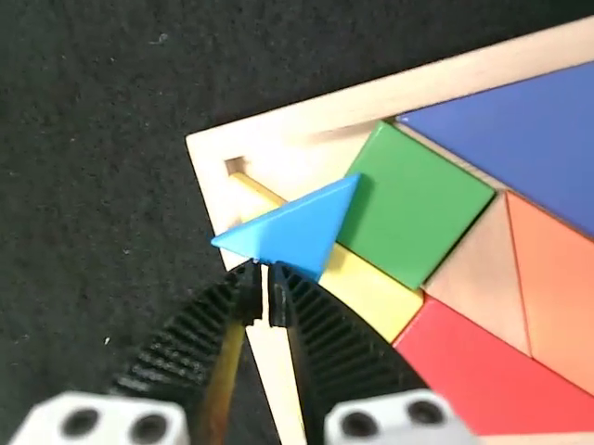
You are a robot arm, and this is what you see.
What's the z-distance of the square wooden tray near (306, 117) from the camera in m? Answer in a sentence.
The distance from the camera to the square wooden tray near (306, 117) is 0.126 m.
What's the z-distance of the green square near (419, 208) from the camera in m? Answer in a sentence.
The distance from the camera to the green square near (419, 208) is 0.124 m.
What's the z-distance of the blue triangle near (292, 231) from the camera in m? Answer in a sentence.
The distance from the camera to the blue triangle near (292, 231) is 0.125 m.
